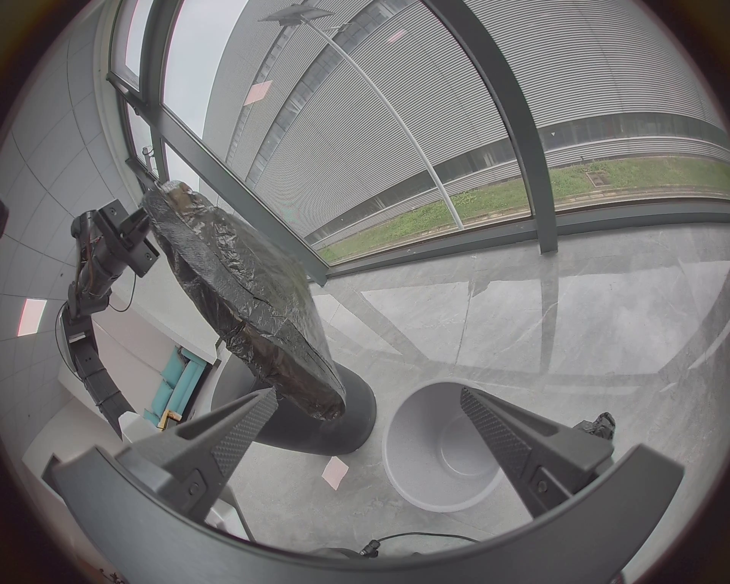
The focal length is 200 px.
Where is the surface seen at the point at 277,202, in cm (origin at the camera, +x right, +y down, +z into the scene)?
(-52.2, -53.9, 107.3)

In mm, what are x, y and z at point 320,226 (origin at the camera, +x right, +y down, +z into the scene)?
(-256, -385, 1117)

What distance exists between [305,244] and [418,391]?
1192 mm

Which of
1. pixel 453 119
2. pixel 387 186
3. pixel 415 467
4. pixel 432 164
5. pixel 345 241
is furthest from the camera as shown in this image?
pixel 345 241

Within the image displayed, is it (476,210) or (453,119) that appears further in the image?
(476,210)

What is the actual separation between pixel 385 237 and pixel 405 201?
24.6cm

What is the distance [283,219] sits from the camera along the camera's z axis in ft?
3.87

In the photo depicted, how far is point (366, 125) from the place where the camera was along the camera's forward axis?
23.23 inches

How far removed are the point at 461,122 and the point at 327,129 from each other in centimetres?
50.3

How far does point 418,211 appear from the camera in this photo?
0.82 meters

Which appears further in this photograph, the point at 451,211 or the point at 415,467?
the point at 451,211

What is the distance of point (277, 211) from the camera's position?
44.57 inches

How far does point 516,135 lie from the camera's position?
1.108ft

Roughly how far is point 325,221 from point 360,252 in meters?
0.28

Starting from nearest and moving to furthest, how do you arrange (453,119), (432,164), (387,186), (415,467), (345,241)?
1. (415,467)
2. (453,119)
3. (432,164)
4. (387,186)
5. (345,241)

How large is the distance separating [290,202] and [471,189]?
933 mm

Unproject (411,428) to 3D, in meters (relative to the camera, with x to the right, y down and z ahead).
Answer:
(0.101, 0.289, 0.362)

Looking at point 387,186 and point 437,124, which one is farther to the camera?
point 387,186

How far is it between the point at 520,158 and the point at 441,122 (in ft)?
0.92

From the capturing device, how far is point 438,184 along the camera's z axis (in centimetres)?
68.0

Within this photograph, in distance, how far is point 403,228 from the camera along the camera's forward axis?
36.51 inches

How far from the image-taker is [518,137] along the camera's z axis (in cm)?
33.9

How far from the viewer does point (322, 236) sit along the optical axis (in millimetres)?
1177
